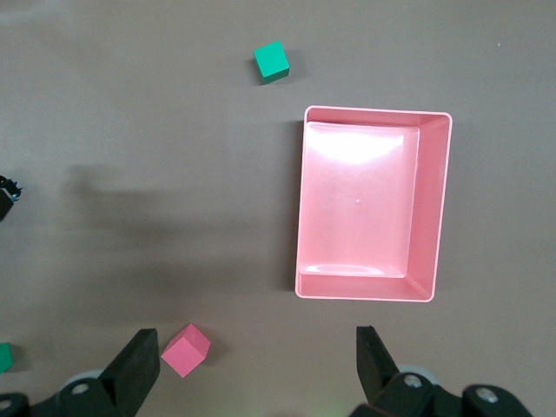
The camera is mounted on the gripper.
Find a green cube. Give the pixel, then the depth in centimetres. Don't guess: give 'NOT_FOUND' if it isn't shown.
(270, 62), 57 cm

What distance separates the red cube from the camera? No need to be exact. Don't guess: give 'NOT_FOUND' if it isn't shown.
62 cm.

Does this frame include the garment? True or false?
False.

